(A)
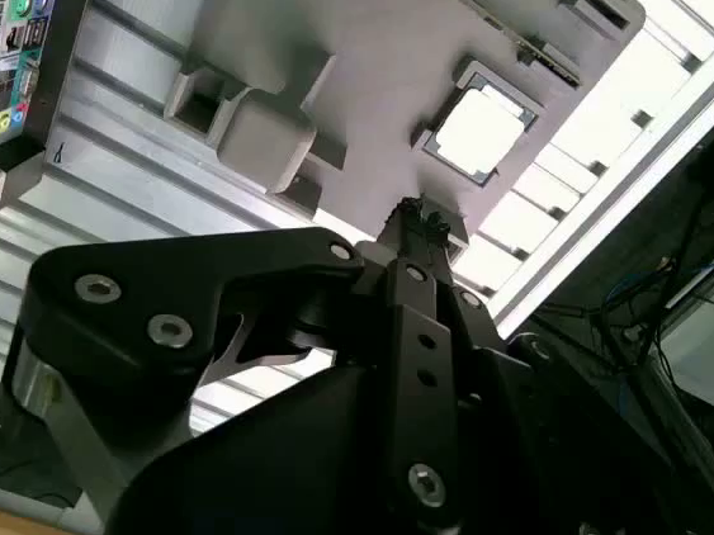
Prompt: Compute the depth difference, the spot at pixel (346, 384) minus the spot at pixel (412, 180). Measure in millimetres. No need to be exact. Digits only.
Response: -254

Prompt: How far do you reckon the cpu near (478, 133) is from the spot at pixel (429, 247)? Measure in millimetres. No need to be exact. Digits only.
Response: 173

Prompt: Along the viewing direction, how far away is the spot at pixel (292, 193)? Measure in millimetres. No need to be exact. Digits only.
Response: 314

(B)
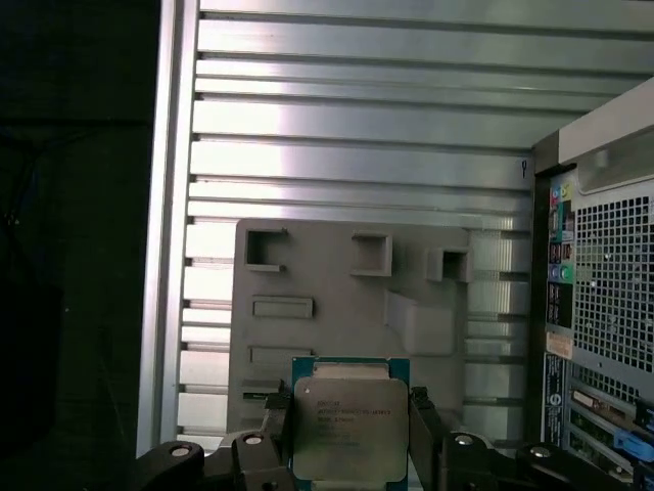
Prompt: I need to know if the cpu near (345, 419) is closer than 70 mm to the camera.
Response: No.

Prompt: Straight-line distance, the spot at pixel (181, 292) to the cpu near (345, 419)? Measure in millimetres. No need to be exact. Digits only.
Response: 277

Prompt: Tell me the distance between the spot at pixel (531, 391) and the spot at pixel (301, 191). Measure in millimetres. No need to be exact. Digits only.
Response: 282

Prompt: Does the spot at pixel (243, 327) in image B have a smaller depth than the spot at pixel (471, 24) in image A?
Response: No.

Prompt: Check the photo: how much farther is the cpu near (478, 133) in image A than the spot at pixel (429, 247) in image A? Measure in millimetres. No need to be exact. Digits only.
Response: 147

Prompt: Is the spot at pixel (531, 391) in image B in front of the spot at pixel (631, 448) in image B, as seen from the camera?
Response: No.

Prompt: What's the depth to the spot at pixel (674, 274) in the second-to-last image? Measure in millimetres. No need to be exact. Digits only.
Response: 1146

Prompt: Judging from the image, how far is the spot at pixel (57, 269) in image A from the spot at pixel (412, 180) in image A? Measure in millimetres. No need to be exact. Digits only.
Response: 279

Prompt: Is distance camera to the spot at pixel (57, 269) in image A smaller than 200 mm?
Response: Yes.

